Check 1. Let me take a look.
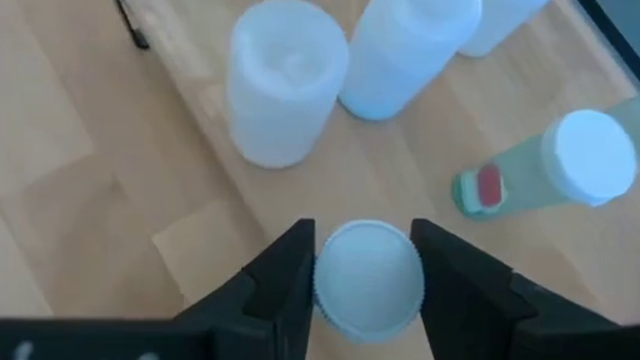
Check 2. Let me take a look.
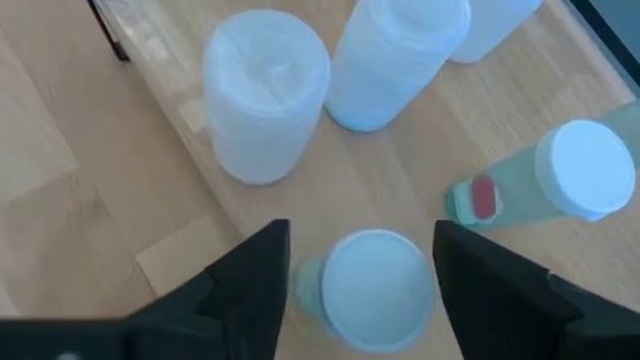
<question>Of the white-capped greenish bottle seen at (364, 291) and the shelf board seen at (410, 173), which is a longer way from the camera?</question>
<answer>the shelf board</answer>
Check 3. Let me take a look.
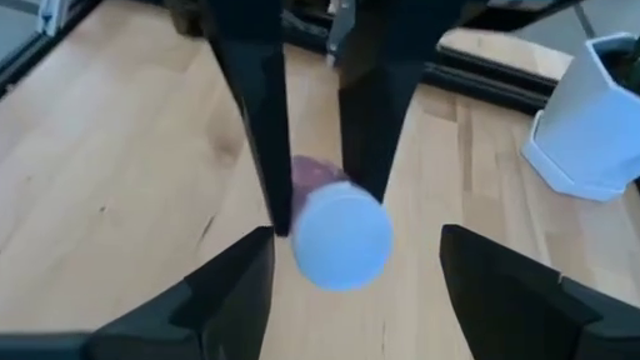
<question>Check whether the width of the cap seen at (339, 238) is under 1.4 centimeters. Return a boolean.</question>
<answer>false</answer>
